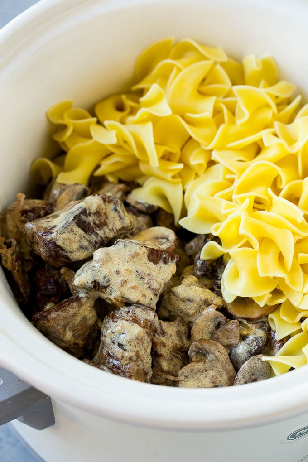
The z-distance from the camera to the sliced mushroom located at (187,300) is 0.44 m.
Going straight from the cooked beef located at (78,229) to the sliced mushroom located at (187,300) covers 0.07 m.
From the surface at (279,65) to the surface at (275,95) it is 0.02 m.
